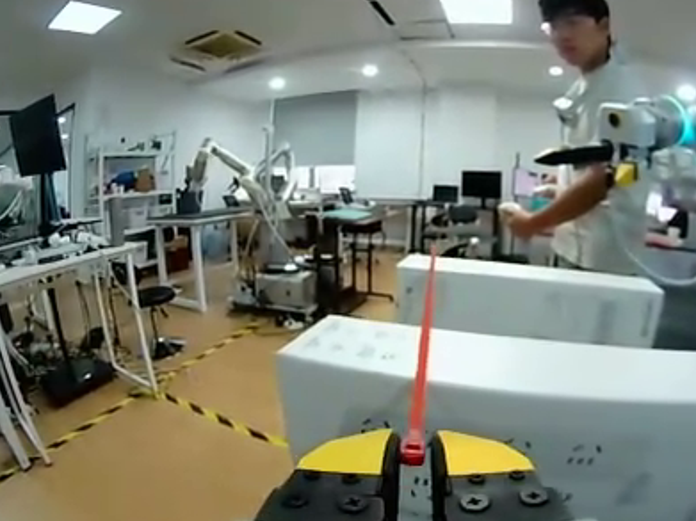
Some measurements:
Please report the distance between the lens and point (196, 116). Report lengths in feet.
Answer:
15.5 ft
Could you figure out which of point (515, 171) and point (356, 18) is farther away?
Answer:
point (515, 171)
What's the camera depth reading for point (328, 413)? Report lengths in feet.
Answer:
0.6 ft
Give the depth of point (495, 201) relative to the camera. Report lengths in feet.
Answer:
15.1 ft
Depth estimate for point (139, 96), please. Report lengths in feet.
Answer:
12.9 ft
